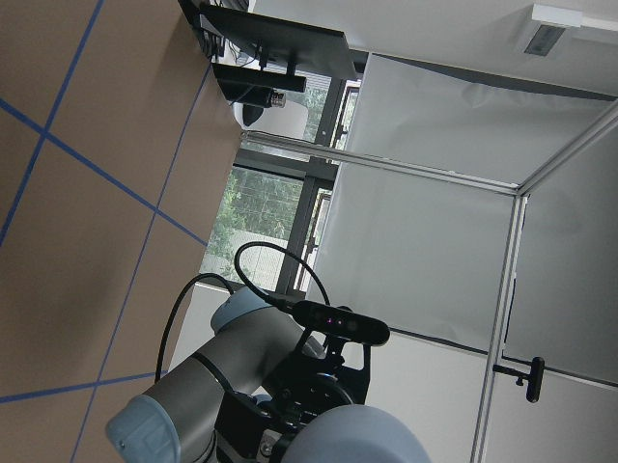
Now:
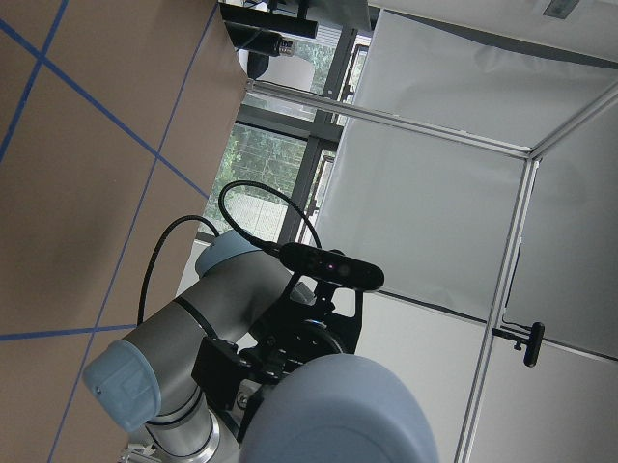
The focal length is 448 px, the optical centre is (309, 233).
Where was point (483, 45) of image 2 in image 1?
[469, 83]
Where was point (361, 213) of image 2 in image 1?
[359, 249]
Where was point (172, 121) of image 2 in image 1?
[169, 176]
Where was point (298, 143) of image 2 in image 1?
[295, 182]
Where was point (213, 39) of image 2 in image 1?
[208, 96]
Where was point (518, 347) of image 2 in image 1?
[519, 383]
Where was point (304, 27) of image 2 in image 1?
[294, 82]
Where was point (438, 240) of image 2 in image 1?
[437, 273]
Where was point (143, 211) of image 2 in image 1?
[143, 265]
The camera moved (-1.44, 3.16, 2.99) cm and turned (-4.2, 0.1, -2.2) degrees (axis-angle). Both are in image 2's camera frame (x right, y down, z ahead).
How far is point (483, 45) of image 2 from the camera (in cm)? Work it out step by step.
In image 1: (469, 83)
Lens distortion: small
With the camera's turn undone = (469, 83) rotated by (4.2, -0.1, 2.2) degrees = (479, 52)
Parallax in y = 52 - 45 = 7 px, too small to triangulate
Depth by eye ≈ 277.1 cm
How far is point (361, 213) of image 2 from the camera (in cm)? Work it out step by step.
In image 1: (359, 249)
Lens distortion: small
With the camera's turn undone = (359, 249) rotated by (4.2, -0.1, 2.2) degrees = (358, 218)
Parallax in y = 218 - 213 = 5 px, too small to triangulate
Depth by eye ≈ 263.8 cm
